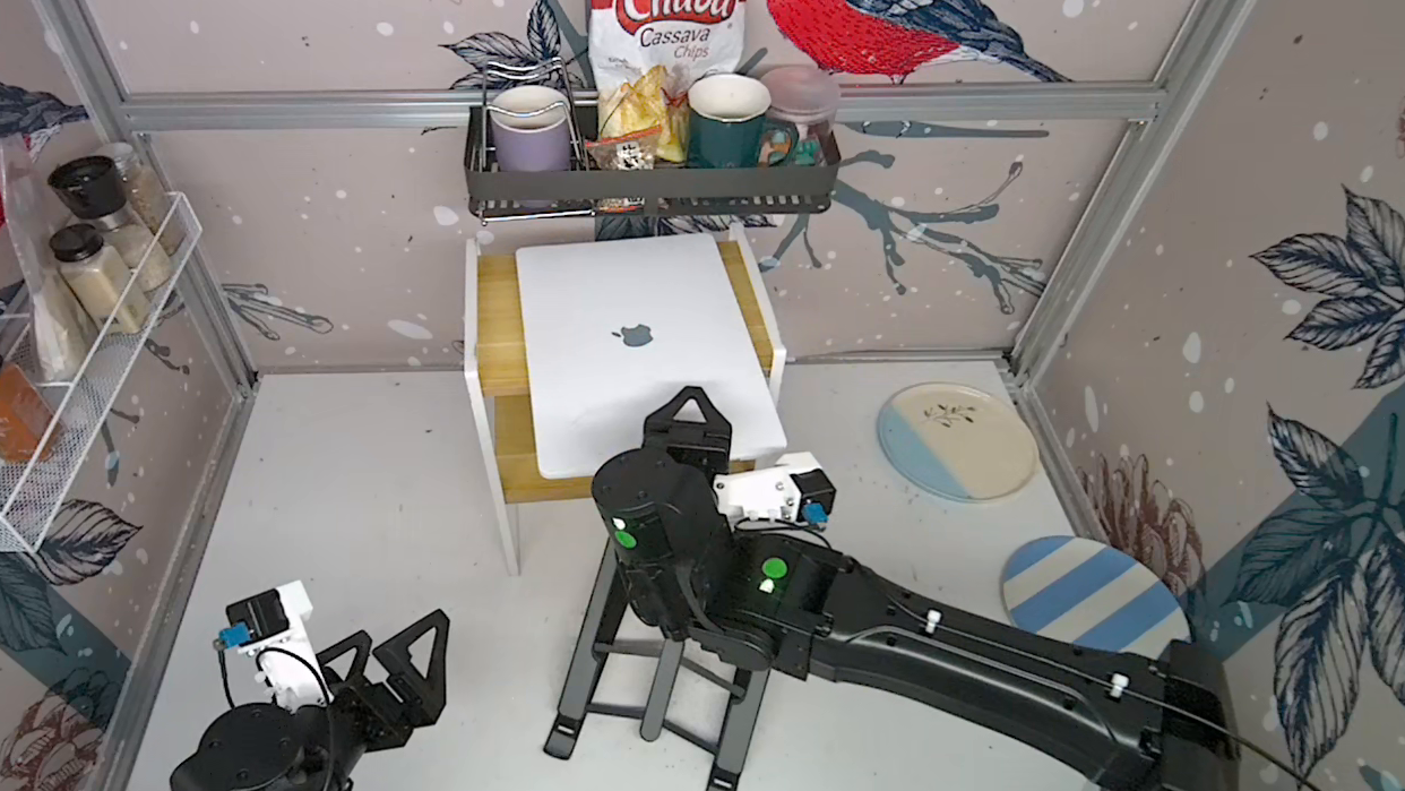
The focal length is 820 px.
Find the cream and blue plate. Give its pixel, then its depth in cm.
(947, 439), 113.6 cm
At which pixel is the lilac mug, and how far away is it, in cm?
(529, 122), 82.2 cm
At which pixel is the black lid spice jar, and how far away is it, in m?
(94, 188), 0.791 m
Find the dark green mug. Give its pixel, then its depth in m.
(727, 118), 0.810 m
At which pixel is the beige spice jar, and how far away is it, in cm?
(95, 274), 77.1 cm
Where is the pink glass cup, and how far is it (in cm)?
(807, 96), 86.1 cm
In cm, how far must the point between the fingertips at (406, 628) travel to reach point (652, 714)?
31.3
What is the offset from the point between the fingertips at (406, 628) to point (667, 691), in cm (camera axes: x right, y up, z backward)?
23.3, -11.0, -18.6
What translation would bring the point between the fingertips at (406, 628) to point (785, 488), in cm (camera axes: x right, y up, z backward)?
30.1, 11.9, 5.0
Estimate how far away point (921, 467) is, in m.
1.107
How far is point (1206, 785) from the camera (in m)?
0.404
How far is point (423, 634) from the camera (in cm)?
62.2
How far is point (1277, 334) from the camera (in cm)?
80.9
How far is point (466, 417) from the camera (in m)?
0.770
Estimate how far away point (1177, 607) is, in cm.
96.3
